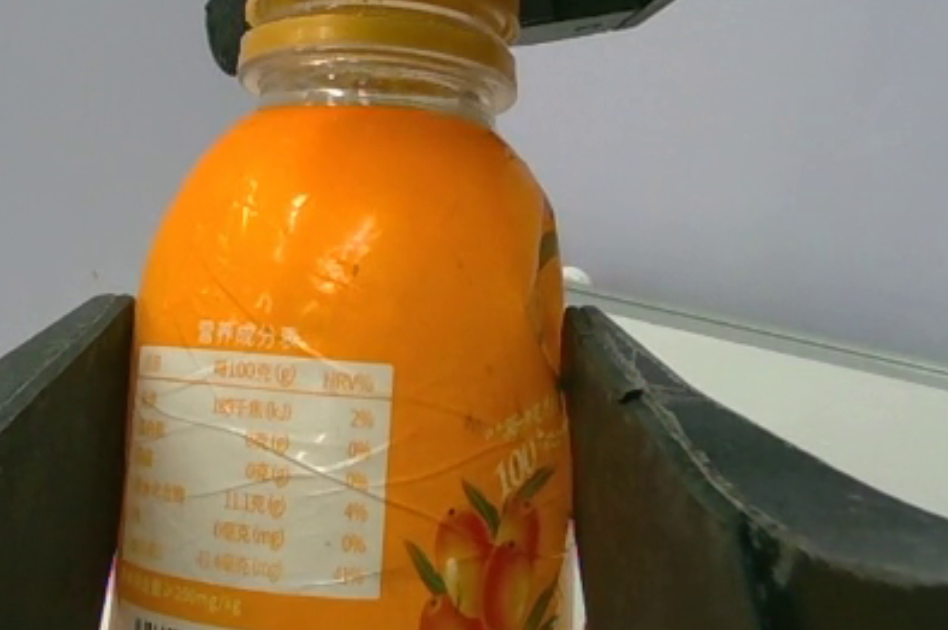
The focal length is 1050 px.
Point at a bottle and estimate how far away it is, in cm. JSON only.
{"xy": [338, 619], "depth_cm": 11.1}
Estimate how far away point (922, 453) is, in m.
0.756
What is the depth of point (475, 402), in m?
0.118
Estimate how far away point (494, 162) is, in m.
0.133
